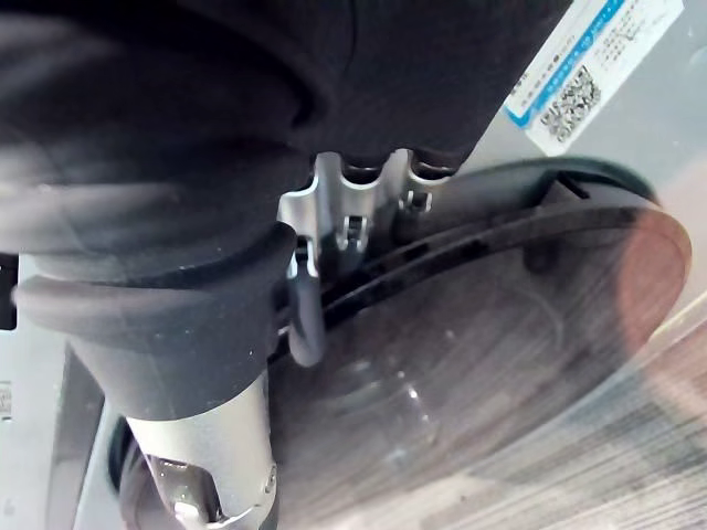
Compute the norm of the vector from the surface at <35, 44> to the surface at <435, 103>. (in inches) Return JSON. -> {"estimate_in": 2.8}
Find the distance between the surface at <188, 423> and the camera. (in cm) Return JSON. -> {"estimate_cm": 7.9}
